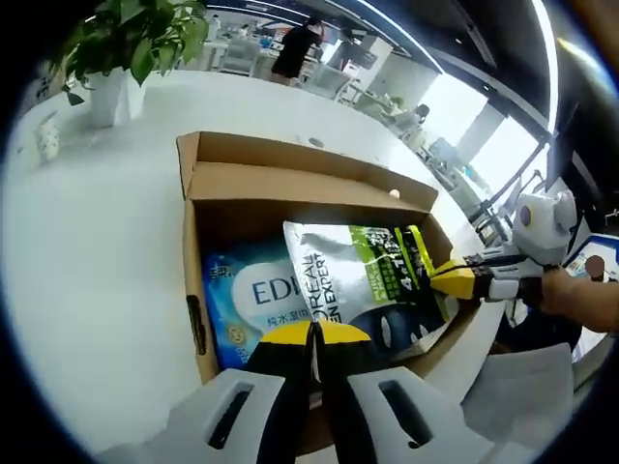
Operator: From where this photo was taken, how far away is the surface at <351, 138>? Answer in cm. Tell me briefly.
Robot: The surface at <351, 138> is at a depth of 59.1cm.
Operator: For this image, determine the depth of the surface at <441, 93>. Answer in cm. Tell me briefly.
Robot: The surface at <441, 93> appears at a camera distance of 373.2cm.
Operator: does the surface at <439, 180> sit further than 700cm away from the lens
Robot: No
